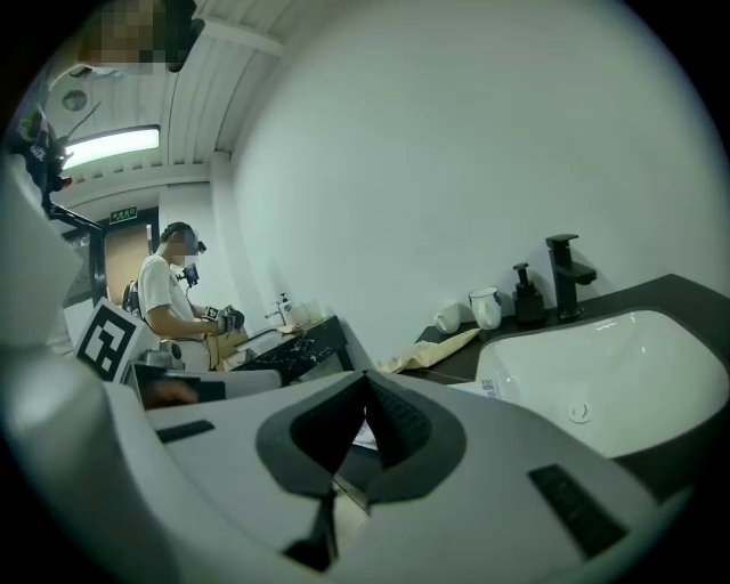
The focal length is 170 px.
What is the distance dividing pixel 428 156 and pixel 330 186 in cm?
39.2

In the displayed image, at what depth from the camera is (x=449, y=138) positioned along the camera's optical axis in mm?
339

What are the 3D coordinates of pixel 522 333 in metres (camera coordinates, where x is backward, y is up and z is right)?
(-0.290, -0.097, 0.343)

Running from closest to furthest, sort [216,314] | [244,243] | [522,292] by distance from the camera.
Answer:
[522,292], [216,314], [244,243]

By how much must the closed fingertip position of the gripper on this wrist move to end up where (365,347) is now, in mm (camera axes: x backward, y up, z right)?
(-625, -203, 9)

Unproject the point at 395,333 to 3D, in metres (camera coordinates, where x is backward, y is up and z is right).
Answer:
(-0.618, -0.165, 0.111)

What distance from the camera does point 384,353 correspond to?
2.206 ft

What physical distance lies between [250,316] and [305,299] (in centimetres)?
83.1

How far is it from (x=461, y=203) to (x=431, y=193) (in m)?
0.086

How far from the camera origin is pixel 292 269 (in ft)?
3.042

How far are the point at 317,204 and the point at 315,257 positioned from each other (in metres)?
0.236

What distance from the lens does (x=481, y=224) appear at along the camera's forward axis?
366mm

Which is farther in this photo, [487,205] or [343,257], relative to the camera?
[343,257]

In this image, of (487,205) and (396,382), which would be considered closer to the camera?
(396,382)

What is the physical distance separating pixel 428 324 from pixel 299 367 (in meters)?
0.492

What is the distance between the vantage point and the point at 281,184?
81.8 centimetres

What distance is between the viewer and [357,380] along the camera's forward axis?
9.7cm

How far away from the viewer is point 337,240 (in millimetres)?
670

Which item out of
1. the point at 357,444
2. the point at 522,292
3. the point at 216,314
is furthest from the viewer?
the point at 216,314

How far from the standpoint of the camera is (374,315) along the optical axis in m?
0.653

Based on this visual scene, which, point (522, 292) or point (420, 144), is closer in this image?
point (522, 292)

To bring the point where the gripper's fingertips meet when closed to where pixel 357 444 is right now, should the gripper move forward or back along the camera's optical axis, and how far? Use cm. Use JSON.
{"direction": "forward", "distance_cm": 7.7}

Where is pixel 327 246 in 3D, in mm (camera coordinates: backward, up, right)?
(-710, 179, -158)

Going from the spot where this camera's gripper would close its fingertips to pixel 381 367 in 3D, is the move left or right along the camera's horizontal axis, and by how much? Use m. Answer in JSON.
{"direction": "right", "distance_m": 0.043}

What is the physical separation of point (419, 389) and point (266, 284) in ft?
4.609

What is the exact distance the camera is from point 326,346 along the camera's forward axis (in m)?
0.704

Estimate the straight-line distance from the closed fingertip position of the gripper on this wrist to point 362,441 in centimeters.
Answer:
17.1
